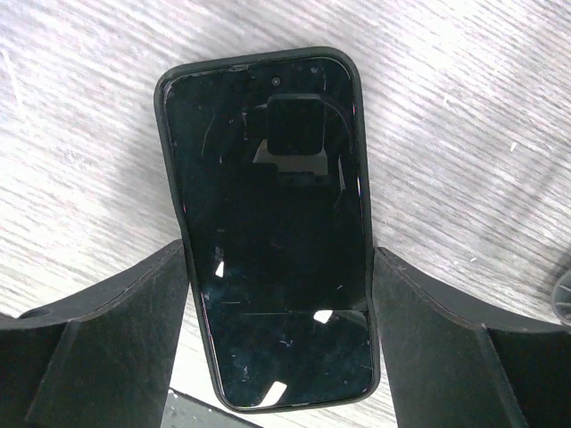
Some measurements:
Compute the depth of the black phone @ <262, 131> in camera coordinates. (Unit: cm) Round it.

About 13 centimetres.

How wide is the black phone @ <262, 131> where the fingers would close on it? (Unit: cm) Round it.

About 7 centimetres.

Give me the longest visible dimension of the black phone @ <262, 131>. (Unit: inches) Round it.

About 6 inches.

